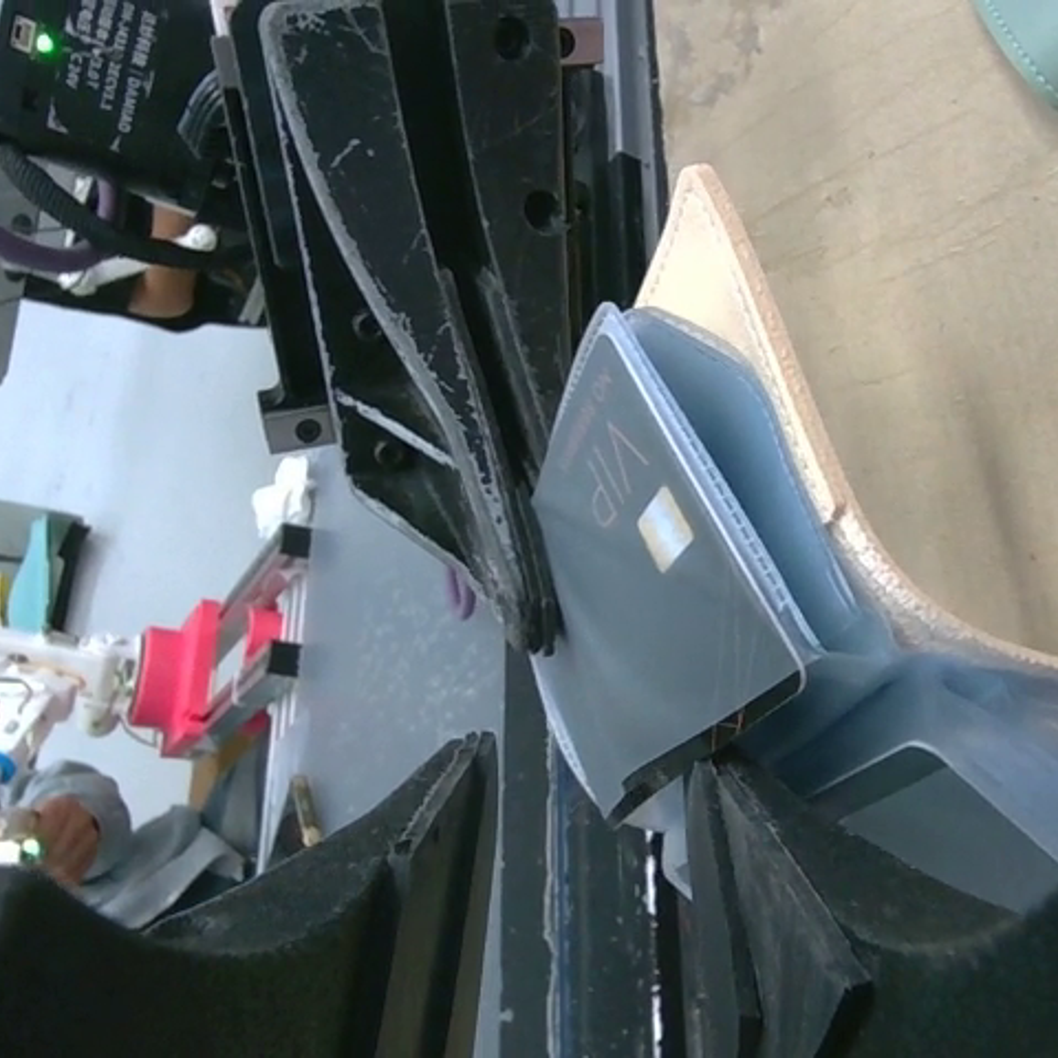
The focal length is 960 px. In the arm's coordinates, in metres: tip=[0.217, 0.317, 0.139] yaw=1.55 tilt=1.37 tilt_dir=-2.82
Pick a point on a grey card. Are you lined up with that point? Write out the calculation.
Grey card: pixel (653, 583)
Spot straight below the gripper: (634, 780)
Error right in the image ≈ 0.028 m
Error up in the image ≈ 0.021 m
Image right, in the arm's axes = (cos(yaw), sin(yaw)) = (cos(1.55), sin(1.55)) = (0.021, 1.000)
Image up, in the arm's axes = (-sin(yaw), cos(yaw)) = (-1.000, 0.021)
Move = error right × image right + error up × image up = 0.028 × (0.021, 1.000) + 0.021 × (-1.000, 0.021) = (-0.020, 0.028) m
New position = tip + move = (0.217, 0.317) + (-0.020, 0.028) = (0.197, 0.345) m
Length of the move = √((-0.020)² + 0.028²) = 0.034 m
Lined up (within 0.02 m)? 0.034 ≥ 0.02, so no
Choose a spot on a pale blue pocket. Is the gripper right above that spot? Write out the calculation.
Pale blue pocket: pixel (975, 752)
Spot straight below the gripper: (634, 780)
Error right in the image ≈ 0.055 m
Error up in the image ≈ -0.005 m (as if seen from straight overhead; perspective puts the point's pixel above the landing spot)
Image right, in the arm's axes = (cos(yaw), sin(yaw)) = (cos(1.55), sin(1.55)) = (0.021, 1.000)
Image up, in the arm's axes = (-sin(yaw), cos(yaw)) = (-1.000, 0.021)
Move = error right × image right + error up × image up = 0.055 × (0.021, 1.000) + (-0.005) × (-1.000, 0.021) = (0.006, 0.055) m
New position = tip + move = (0.217, 0.317) + (0.006, 0.055) = (0.223, 0.372) m
Length of the move = √(0.006² + 0.055²) = 0.055 m
Lined up (within 0.02 m)? 0.055 ≥ 0.02, so no
